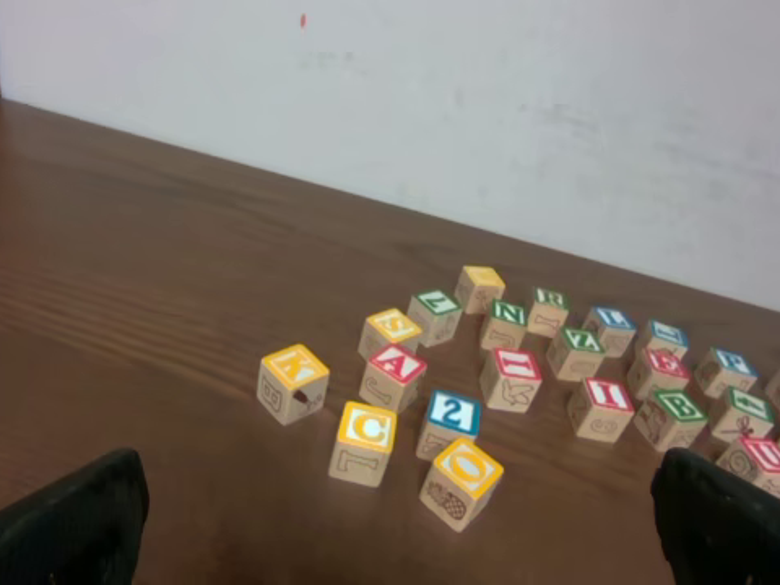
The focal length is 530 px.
**Question:** If the image were rotated 180 degrees in its own plane, which side of the block at 465,472 would the small pale wooden cube at 598,407 be on, right or left?
**Answer:** Left

**Question:** From the camera's spot, on which side of the small pale wooden cube at 598,407 should I tell someone to look for the block at 465,472, right or left?
**Answer:** Left

